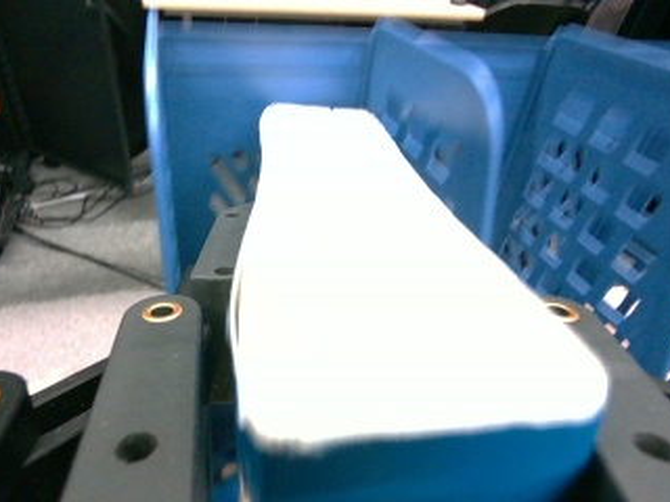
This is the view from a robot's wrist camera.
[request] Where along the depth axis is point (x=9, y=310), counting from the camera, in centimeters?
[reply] 119.8cm
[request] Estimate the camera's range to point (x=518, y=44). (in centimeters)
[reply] 19.8cm
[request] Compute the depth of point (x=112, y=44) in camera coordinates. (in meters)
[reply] 1.238m
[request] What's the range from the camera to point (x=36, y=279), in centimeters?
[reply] 130.6cm
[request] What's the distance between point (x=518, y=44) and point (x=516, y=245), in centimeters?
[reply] 9.3cm
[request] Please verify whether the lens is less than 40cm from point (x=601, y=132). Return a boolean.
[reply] true
